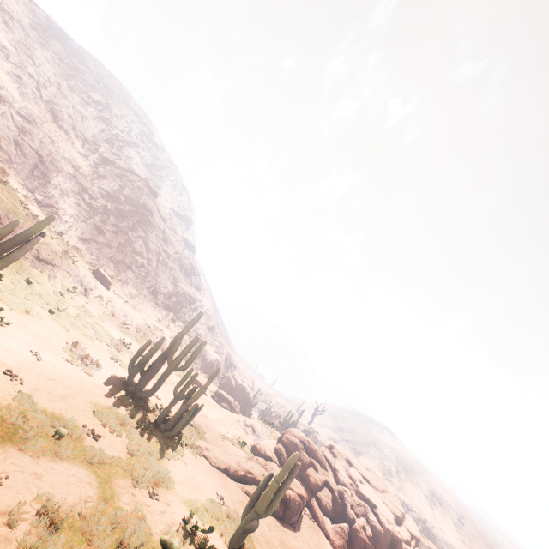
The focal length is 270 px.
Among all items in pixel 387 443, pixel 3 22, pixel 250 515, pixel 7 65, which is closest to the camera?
pixel 250 515

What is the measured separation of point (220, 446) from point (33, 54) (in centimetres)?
7306

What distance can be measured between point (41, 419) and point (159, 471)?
4.34 meters

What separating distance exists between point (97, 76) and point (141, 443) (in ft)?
298

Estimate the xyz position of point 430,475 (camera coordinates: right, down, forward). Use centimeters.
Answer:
(3924, 5070, 6919)

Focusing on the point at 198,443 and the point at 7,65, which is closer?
the point at 198,443

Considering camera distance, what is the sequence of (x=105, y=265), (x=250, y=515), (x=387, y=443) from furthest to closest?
(x=387, y=443) > (x=105, y=265) > (x=250, y=515)

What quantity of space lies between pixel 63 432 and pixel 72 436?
463 mm

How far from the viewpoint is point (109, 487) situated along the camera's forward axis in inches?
289

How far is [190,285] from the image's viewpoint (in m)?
55.7

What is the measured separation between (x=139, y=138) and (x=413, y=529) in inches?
3491

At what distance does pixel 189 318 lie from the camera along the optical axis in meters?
46.4

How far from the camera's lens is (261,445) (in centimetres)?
2127

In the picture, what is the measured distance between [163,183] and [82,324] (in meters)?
64.7

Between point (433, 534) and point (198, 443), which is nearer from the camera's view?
point (198, 443)

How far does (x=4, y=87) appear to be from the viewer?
3734cm

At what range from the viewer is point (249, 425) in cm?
2466

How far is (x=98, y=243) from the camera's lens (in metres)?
38.8

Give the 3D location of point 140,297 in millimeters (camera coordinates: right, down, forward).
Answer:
(-19838, 3359, 40562)

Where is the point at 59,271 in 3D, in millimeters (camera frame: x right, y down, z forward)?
(-17063, -238, 21797)

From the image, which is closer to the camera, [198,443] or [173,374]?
[198,443]

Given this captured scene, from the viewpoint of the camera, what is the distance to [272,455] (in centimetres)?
2053

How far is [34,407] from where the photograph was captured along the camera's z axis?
773cm
